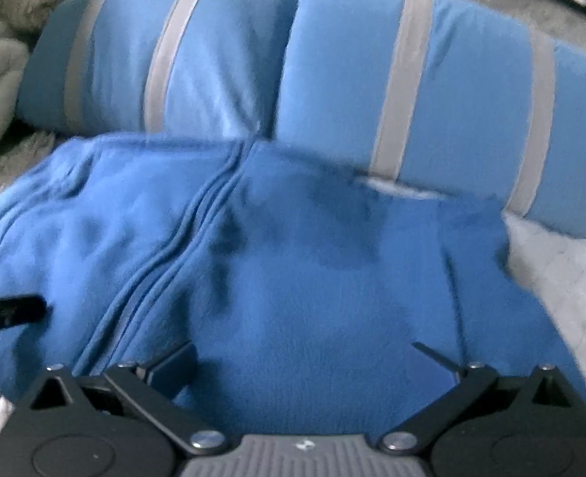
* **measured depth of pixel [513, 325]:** 16.2cm.
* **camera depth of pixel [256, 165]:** 28.7cm.
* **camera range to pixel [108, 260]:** 18.3cm.
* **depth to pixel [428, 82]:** 39.3cm.
